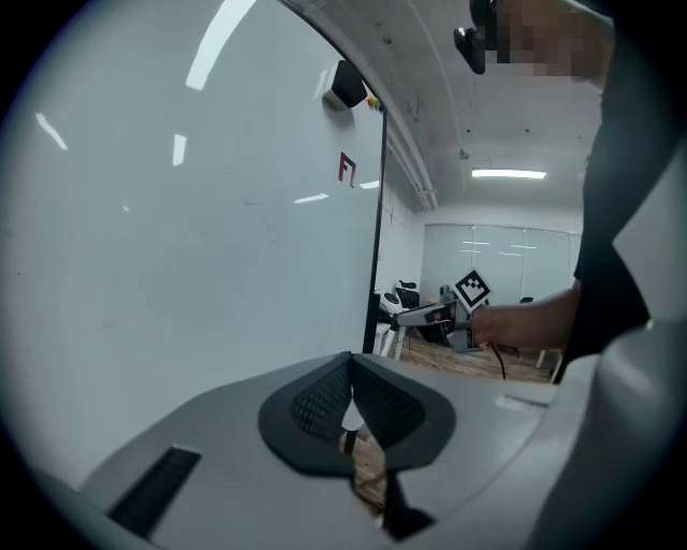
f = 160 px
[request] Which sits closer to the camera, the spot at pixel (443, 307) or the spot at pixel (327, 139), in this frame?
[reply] the spot at pixel (327, 139)
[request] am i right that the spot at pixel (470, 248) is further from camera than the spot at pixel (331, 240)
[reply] yes
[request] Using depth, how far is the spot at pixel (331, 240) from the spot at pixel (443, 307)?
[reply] 247 mm
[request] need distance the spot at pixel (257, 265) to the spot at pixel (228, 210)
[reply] 68 mm
